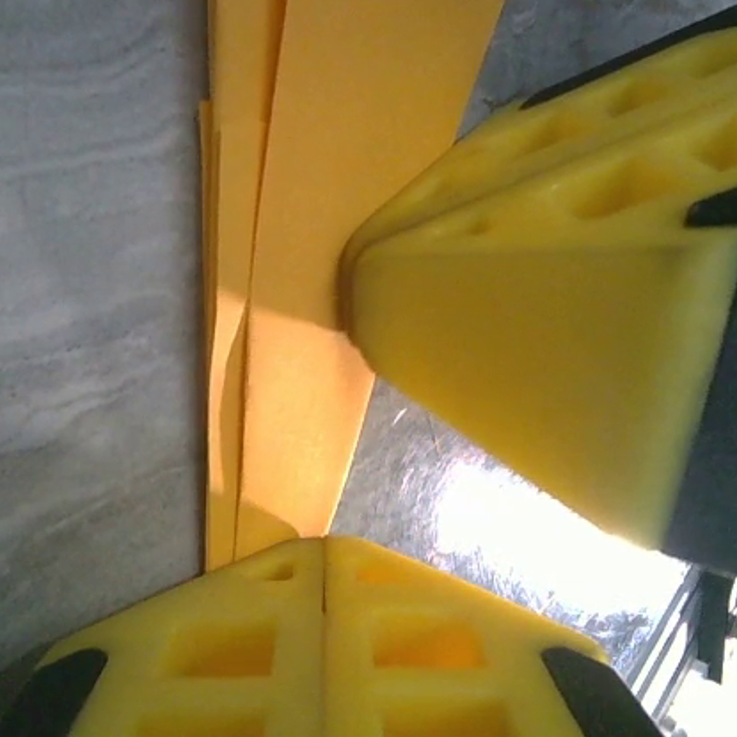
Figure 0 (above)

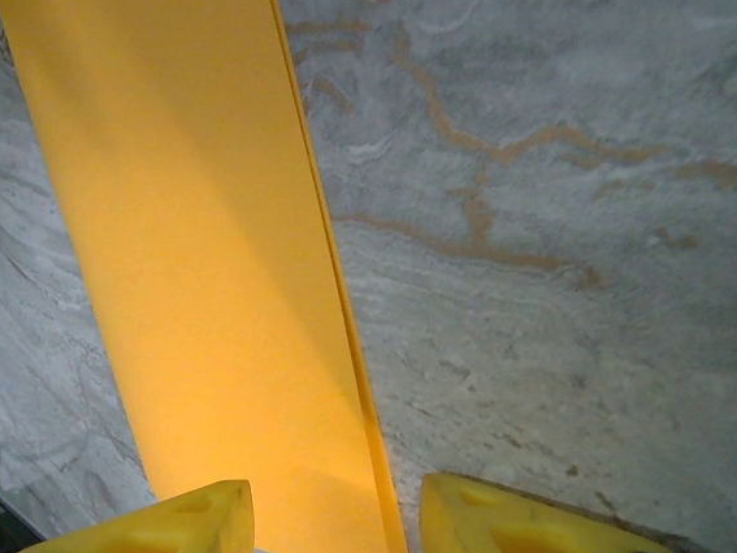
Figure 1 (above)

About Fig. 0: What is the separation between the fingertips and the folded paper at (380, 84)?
roughly 6.4 centimetres
